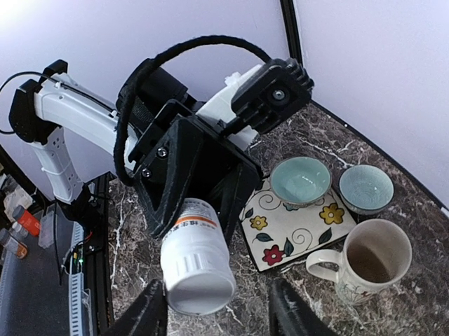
**Question:** If the camera pans right, will the bowl at x=367, y=189 drift toward the middle of the frame?
**Answer:** yes

**Question:** Would you disagree or agree with calling it a mistake to say the mug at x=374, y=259 is left of the gripper from the camera's view?
**Answer:** agree

**Question:** If the mug slid a bit rightward in the camera's view, would the room between it and the gripper become larger or smaller?
**Answer:** larger

